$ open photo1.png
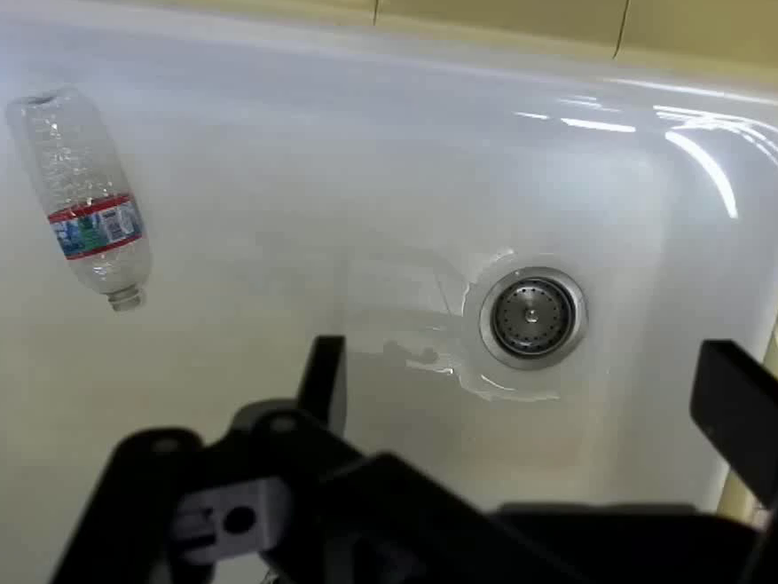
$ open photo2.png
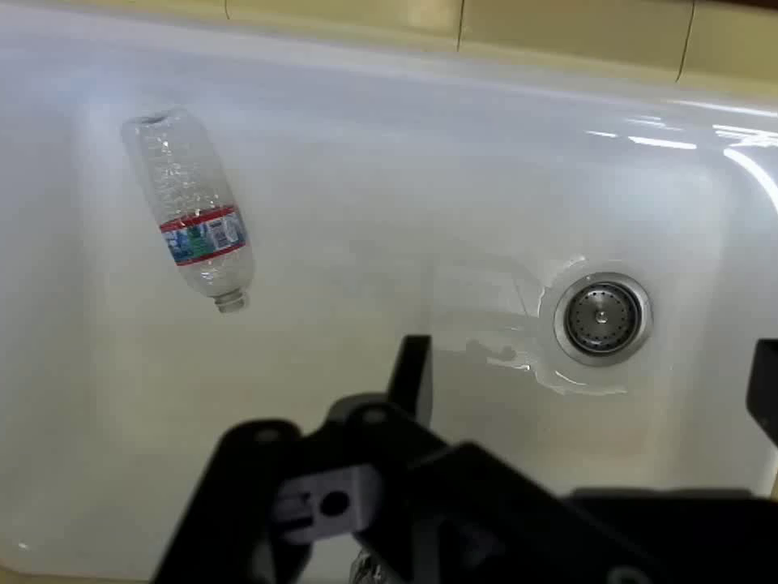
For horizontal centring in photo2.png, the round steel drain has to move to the left.
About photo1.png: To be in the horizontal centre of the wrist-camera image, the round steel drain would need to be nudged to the left.
